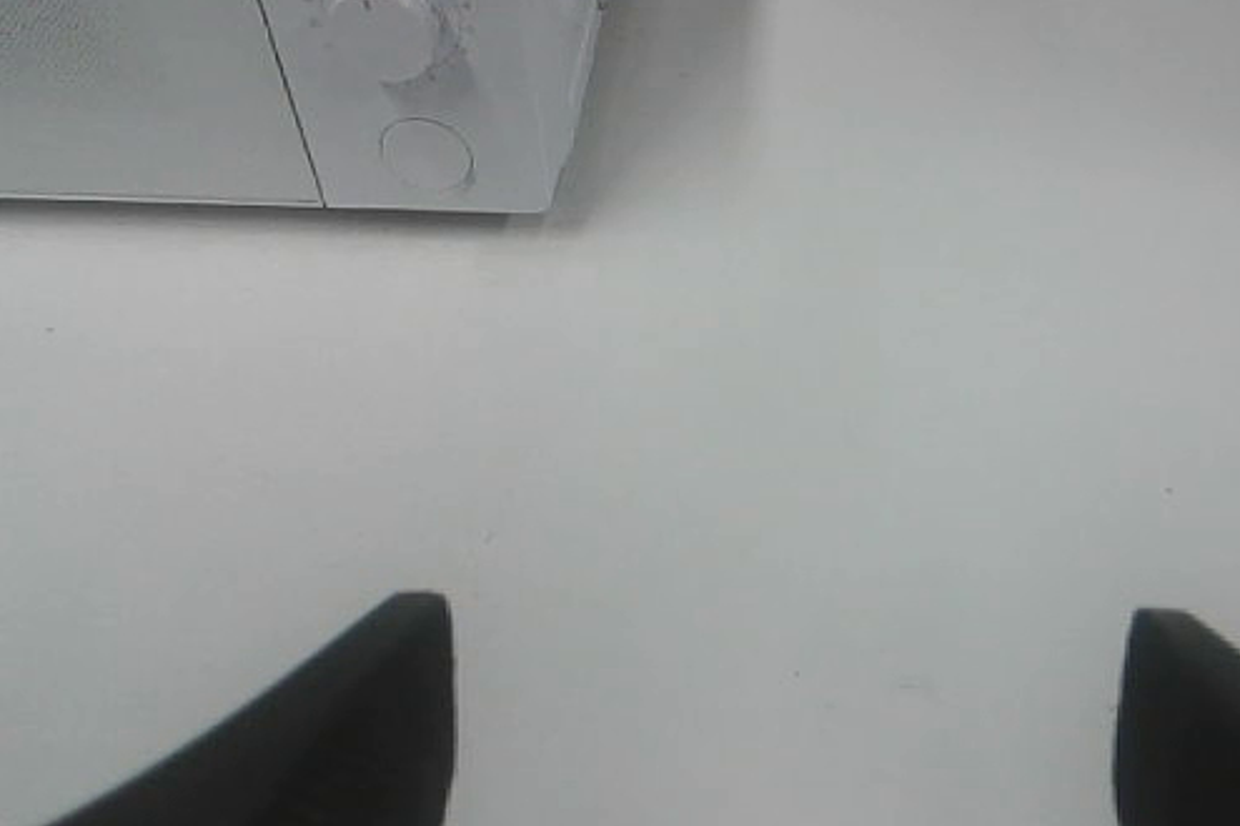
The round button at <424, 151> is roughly 34 mm across.
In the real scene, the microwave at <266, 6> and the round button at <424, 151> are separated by 73 mm, point to point.
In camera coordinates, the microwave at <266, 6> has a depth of 428 mm.
